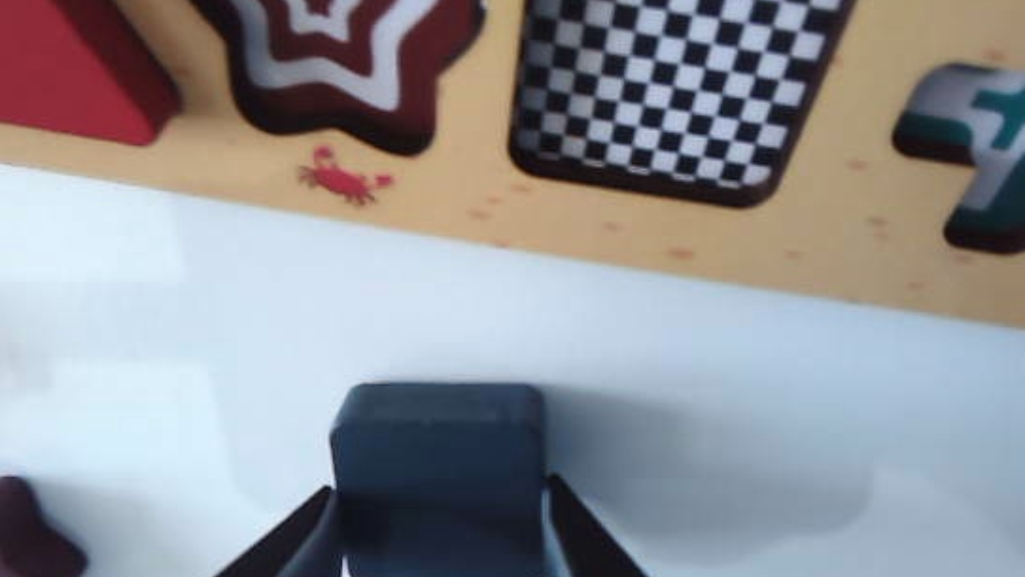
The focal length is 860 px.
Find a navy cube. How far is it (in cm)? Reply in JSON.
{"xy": [439, 483], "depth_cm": 12.3}
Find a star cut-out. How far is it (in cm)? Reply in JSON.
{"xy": [328, 21], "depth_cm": 10.5}
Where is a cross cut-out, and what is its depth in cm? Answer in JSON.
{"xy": [995, 125], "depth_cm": 10.4}
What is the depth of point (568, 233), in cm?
11.8
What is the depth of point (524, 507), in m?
0.124
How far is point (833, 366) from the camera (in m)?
0.132
